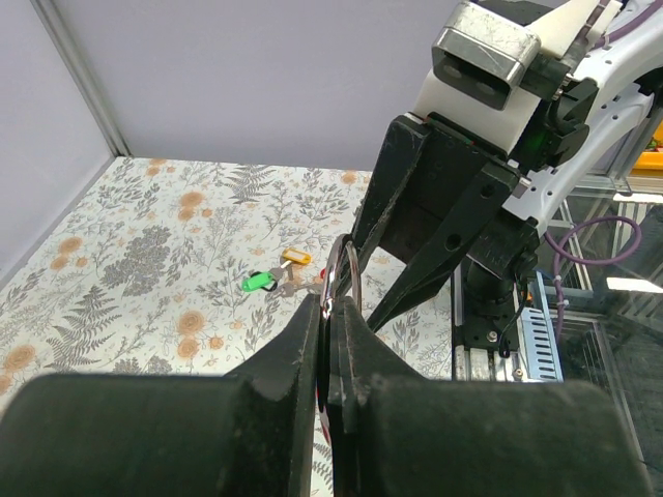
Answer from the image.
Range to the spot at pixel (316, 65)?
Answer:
The estimated depth of the spot at pixel (316, 65) from the camera is 70.9 cm.
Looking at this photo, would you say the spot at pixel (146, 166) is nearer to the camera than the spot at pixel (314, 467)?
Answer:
no
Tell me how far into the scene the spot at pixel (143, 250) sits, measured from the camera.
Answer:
Along the camera's viewing axis, the spot at pixel (143, 250) is 68.2 cm out.
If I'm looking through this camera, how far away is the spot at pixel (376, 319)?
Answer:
By my estimate, the spot at pixel (376, 319) is 22.7 cm from the camera.
